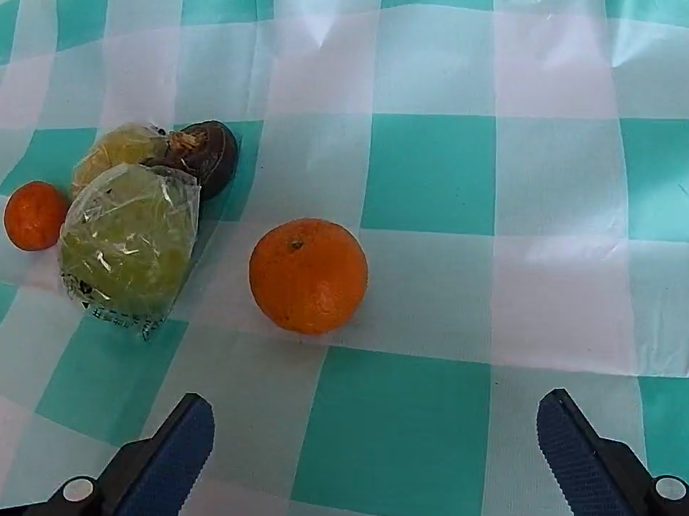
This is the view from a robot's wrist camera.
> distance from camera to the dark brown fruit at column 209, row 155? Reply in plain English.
Relative to the camera, the dark brown fruit at column 209, row 155 sits at a depth of 0.190 metres.
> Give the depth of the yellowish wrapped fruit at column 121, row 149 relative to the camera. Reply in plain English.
The yellowish wrapped fruit at column 121, row 149 has a depth from the camera of 0.189 metres.
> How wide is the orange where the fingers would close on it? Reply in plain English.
The estimated width of the orange is 0.041 metres.
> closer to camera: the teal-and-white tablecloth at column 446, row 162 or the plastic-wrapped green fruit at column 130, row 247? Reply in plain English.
Of the teal-and-white tablecloth and the plastic-wrapped green fruit at column 130, row 247, nearest the camera position is the plastic-wrapped green fruit.
